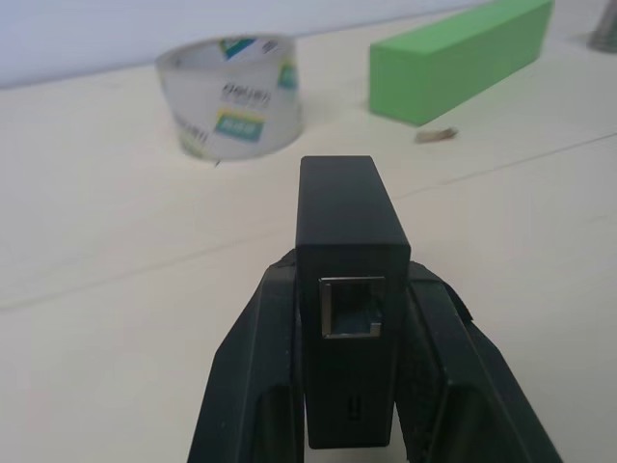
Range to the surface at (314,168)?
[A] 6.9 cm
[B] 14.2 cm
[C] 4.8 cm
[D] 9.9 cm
[D]

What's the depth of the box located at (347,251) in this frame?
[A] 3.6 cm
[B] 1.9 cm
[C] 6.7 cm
[C]

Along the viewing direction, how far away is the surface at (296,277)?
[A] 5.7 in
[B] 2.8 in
[B]

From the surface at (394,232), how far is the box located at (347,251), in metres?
0.010 m

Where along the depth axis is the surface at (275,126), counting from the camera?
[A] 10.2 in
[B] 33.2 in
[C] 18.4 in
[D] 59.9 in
[A]

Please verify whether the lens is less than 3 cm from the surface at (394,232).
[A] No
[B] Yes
[A]

